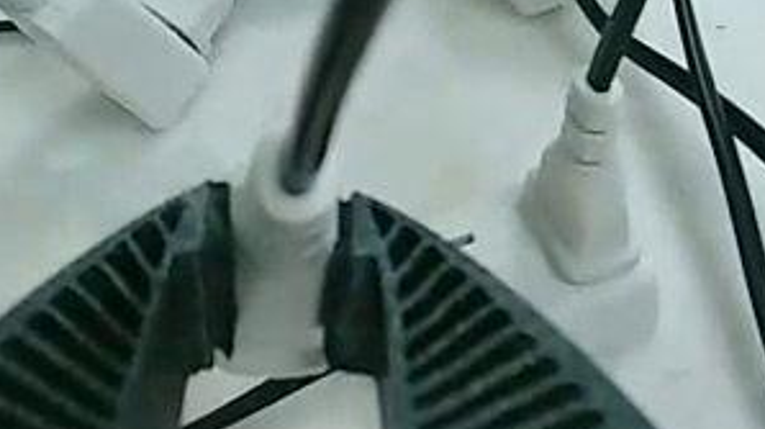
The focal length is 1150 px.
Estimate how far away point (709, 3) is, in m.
0.265
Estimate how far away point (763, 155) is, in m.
0.229
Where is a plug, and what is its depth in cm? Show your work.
Position in the image: (283, 273)
Edges: (235, 253), (330, 256)
Span in pixels = sqrt((330 - 235)^2 + (256 - 253)^2) = 95 px
True span ≈ 1.1 cm
Distance = focal length * true span / span in pixels = 1150 * 1.1 / 95 = 13.3 cm
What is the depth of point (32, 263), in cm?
26.4
